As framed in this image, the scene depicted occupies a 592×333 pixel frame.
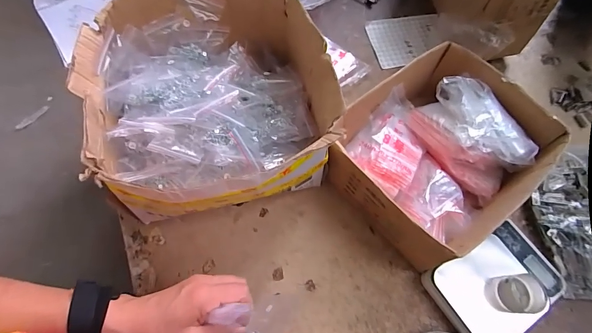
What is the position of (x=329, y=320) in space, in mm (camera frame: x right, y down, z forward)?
(52, 241, 521)

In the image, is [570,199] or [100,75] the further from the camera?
[570,199]

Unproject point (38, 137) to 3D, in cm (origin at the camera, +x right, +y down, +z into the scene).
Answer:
(-131.1, -14.8, 169.9)

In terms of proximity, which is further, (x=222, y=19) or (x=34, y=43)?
(x=34, y=43)

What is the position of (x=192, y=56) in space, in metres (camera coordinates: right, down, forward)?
(-0.171, -0.182, 0.553)

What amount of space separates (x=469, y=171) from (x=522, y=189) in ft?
0.28

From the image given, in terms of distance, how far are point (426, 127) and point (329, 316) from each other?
1.201 feet

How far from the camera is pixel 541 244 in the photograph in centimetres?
58.0

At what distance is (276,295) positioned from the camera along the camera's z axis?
0.53 meters

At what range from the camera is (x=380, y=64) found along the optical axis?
74.2 cm

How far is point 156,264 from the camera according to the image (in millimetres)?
546

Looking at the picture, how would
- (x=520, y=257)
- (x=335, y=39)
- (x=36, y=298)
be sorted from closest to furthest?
(x=36, y=298), (x=520, y=257), (x=335, y=39)

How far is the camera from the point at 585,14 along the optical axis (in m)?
0.83

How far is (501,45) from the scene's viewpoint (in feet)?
2.09

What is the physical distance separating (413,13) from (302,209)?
576 mm

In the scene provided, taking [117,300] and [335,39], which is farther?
[335,39]

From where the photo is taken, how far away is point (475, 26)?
64.1 cm

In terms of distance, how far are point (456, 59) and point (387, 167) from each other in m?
0.25

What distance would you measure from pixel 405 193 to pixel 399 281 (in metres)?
0.14

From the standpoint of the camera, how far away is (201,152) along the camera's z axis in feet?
1.62

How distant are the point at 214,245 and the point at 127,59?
32.6 cm

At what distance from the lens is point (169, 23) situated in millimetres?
527

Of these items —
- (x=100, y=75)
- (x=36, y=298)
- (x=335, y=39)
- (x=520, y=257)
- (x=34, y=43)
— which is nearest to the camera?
(x=36, y=298)
